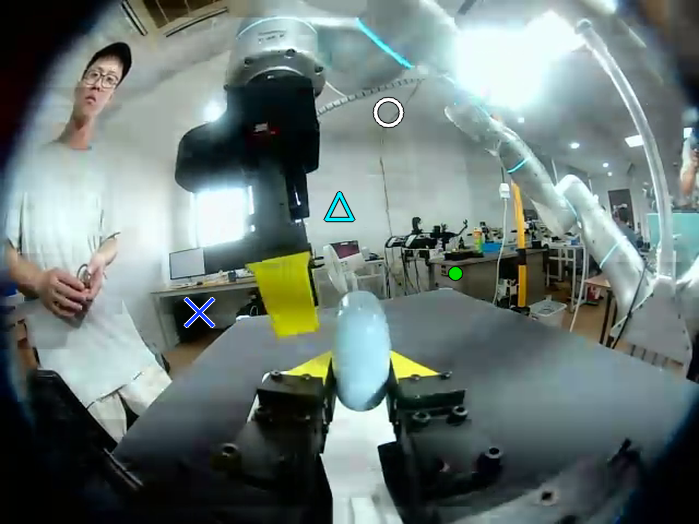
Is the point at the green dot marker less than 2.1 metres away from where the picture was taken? Yep
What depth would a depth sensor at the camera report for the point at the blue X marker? Approximately 2.36 metres
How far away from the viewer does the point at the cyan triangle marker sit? Approximately 2.73 metres
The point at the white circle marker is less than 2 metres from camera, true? Nope
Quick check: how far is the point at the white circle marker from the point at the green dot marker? Approximately 2.40 metres
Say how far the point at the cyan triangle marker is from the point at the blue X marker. Approximately 2.24 metres
